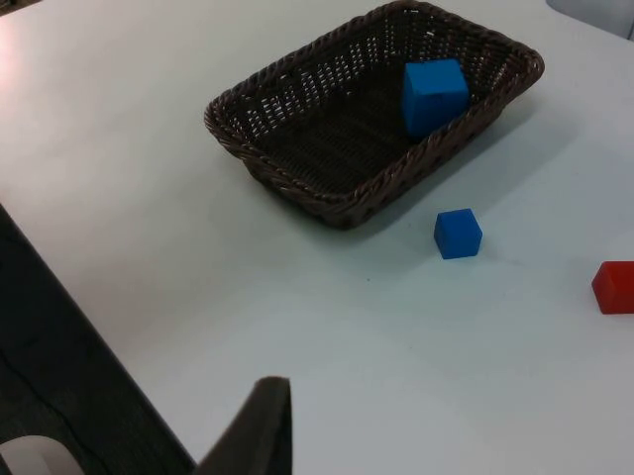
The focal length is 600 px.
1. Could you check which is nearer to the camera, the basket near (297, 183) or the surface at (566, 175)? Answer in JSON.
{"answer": "basket near (297, 183)"}
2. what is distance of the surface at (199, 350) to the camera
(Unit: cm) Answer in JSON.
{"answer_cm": 45.7}
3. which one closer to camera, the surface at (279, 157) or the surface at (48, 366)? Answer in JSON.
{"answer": "surface at (279, 157)"}
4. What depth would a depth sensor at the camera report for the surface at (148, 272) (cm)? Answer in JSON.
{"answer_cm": 51.2}
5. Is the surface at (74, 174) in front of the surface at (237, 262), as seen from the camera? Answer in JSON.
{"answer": false}
